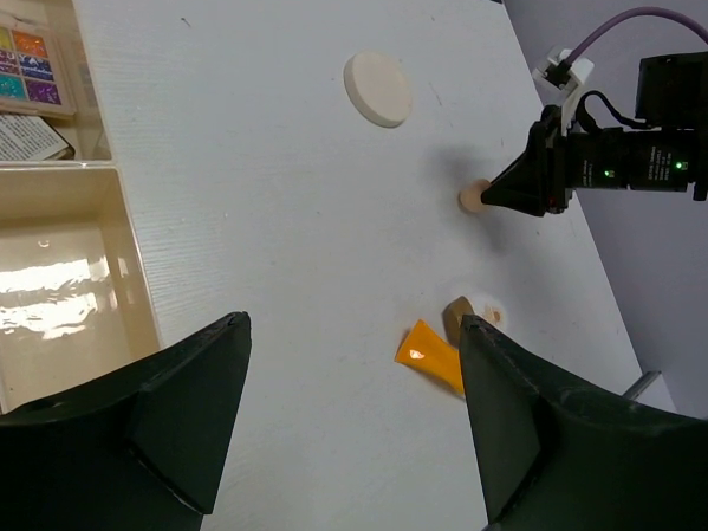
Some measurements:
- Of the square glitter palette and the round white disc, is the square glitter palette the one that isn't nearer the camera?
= no
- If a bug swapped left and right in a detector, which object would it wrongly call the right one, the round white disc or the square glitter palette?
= the square glitter palette
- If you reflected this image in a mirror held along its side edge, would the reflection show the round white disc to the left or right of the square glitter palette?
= left
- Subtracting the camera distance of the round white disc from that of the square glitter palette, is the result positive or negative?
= negative
